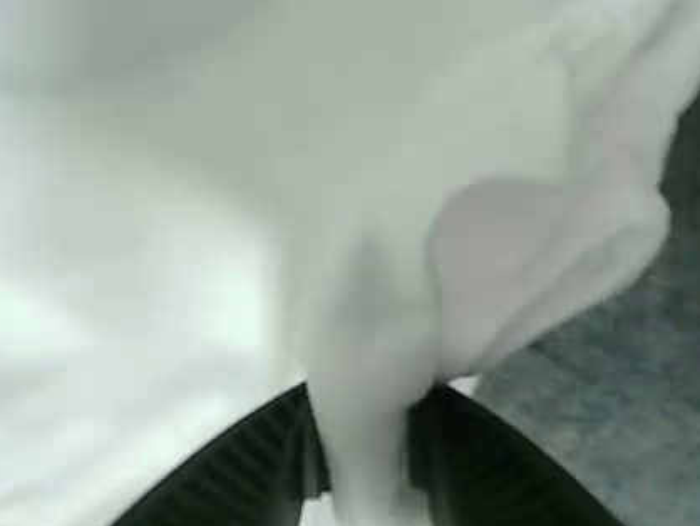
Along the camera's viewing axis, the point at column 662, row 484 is 16.7 cm out.
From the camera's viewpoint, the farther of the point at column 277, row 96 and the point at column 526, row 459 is the point at column 277, row 96.
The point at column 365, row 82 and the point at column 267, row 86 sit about 2.0 cm from each other.
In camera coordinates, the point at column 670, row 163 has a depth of 14.6 cm.
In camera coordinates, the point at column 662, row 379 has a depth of 16.0 cm.
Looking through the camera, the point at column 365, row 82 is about 14.8 cm away.
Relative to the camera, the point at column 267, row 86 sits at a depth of 15.1 cm.
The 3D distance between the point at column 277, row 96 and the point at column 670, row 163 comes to 7.9 cm.
